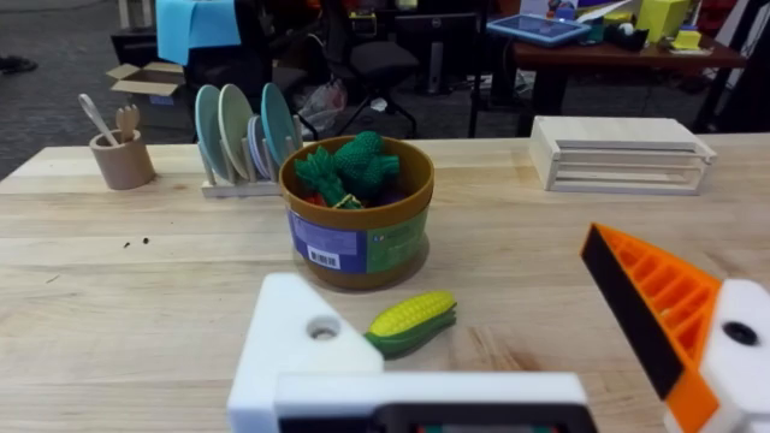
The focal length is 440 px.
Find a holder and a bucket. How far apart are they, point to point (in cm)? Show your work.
Holder: at (124, 161), depth ~ 54.2 cm
Bucket: at (356, 244), depth ~ 36.3 cm
Gap in the image plane ~ 31.2 cm
Depth gap = 54.2 - 36.3 = 17.9 cm
Straight-line distance = sqrt(gap in the image plane**2 + depth gap**2) = sqrt(31.2**2 + 17.9**2) = 36.0 cm
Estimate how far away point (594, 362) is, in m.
0.341
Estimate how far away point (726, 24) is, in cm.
292.4
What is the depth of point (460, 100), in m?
3.137
